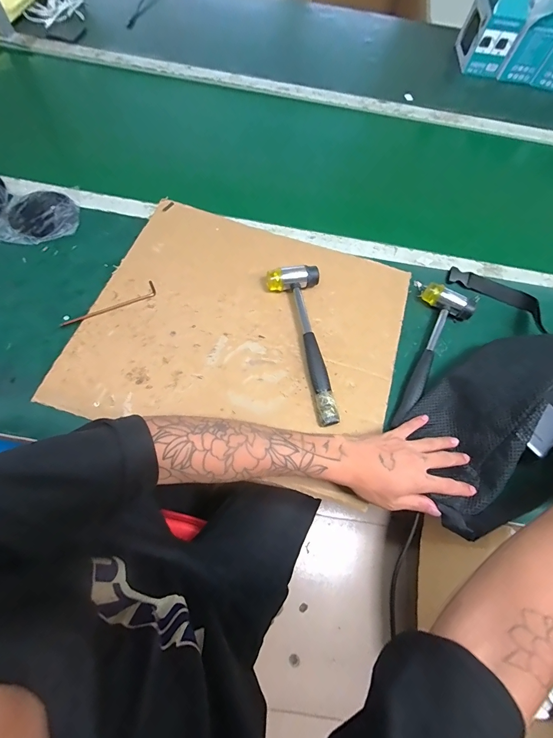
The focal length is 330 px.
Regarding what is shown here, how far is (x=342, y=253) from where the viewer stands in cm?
56.0

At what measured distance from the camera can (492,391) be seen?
40.8 cm

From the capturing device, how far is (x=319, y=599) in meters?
1.028

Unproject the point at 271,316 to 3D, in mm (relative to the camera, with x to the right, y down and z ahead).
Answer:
(-8, -82, 508)

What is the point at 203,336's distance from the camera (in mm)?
486

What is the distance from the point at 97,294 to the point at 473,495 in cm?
58.4

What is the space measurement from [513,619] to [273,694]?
1.004 metres

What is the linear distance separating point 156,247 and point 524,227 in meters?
1.134

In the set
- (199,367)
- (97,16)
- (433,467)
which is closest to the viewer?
(433,467)

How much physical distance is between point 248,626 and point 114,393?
1.351 ft

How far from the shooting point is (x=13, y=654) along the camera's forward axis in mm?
177

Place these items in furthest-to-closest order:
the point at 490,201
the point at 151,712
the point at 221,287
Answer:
the point at 490,201 → the point at 221,287 → the point at 151,712

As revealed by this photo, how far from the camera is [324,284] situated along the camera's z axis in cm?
53.0

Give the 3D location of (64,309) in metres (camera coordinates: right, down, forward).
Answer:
(-0.314, -0.089, 0.484)

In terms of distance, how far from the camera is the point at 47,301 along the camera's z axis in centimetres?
48.9

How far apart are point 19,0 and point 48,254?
2.670 ft

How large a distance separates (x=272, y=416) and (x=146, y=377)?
18.2 cm

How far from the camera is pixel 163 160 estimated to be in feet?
3.220

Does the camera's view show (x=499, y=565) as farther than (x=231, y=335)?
No

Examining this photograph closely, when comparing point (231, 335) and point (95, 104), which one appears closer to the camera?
point (231, 335)

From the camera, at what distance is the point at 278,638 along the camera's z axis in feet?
3.288

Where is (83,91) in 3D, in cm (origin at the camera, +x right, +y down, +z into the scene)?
(-50.9, -72.9, 85.9)

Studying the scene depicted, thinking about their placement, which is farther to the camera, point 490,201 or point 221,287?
point 490,201
